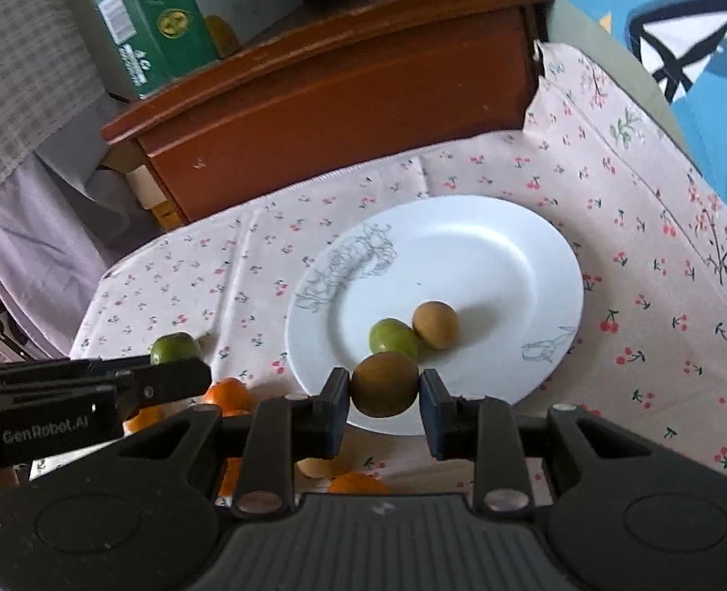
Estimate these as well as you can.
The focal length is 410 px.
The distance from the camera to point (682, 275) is 202mm.
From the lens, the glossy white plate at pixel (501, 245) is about 300mm away.
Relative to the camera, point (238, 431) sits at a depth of 89mm.
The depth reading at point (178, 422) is 81mm.
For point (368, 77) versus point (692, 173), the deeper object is point (368, 77).
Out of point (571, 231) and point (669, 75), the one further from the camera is point (571, 231).
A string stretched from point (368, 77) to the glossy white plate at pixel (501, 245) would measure 212mm.
